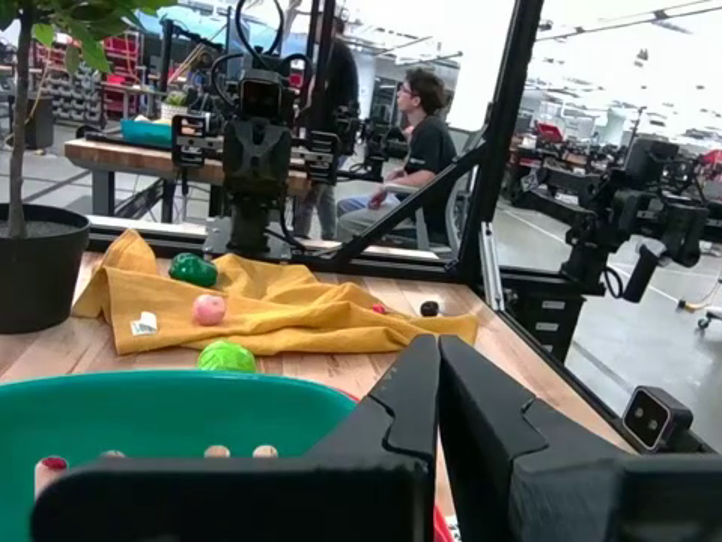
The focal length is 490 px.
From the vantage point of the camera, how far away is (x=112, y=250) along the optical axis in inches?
22.75

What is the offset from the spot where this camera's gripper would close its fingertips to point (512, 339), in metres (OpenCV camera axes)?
(0.184, 0.072, 0.530)

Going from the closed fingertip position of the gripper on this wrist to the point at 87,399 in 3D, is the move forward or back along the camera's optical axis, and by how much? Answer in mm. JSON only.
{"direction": "forward", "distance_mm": 144}

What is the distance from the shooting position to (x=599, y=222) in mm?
830

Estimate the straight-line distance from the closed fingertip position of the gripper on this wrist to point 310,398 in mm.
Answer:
185

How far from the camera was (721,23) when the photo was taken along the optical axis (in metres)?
4.00

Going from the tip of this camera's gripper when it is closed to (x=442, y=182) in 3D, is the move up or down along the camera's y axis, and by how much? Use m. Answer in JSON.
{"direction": "up", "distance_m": 0.162}

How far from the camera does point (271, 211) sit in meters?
0.77

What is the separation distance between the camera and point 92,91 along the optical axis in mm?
4594

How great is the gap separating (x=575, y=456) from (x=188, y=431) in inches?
10.01

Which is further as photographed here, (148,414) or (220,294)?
(220,294)

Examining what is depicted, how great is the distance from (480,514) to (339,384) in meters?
0.41

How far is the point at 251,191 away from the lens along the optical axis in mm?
725

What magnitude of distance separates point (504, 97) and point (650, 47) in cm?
467.6

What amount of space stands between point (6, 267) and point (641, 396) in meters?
0.58

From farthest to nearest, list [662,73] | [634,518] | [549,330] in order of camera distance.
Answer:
1. [662,73]
2. [549,330]
3. [634,518]

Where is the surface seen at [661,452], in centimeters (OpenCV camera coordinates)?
(26.6, 16.1, 40.7)

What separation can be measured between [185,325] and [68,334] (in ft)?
0.34

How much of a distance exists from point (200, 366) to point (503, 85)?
23.06 inches

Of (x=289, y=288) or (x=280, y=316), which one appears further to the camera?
(x=289, y=288)

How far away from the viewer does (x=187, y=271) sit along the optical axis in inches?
24.07

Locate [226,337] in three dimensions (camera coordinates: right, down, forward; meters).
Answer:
(-0.134, 0.068, 0.503)

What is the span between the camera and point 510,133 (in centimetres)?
74.8

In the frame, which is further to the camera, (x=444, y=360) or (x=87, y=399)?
(x=87, y=399)

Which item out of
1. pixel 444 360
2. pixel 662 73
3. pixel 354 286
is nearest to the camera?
pixel 444 360

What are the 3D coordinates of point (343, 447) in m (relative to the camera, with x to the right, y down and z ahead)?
(-0.002, 0.022, 0.060)

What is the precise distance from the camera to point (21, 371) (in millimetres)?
421
